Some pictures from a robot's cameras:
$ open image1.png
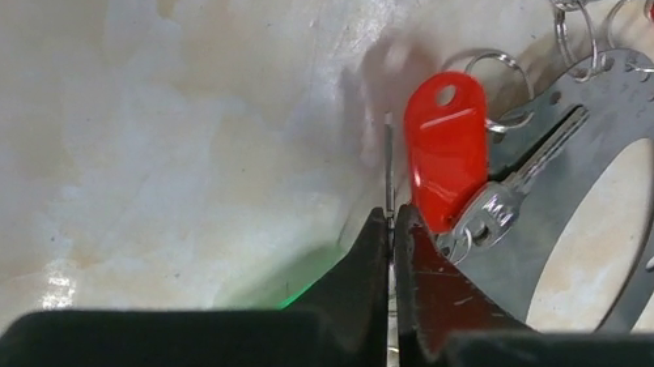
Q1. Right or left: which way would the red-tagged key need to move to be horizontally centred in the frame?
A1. Left

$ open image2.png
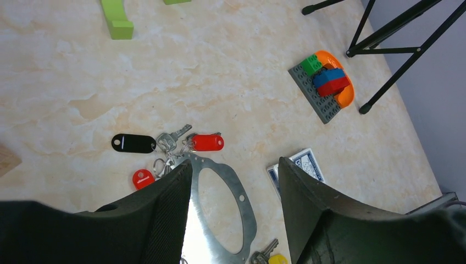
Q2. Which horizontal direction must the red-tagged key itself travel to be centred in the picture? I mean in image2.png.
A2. Right

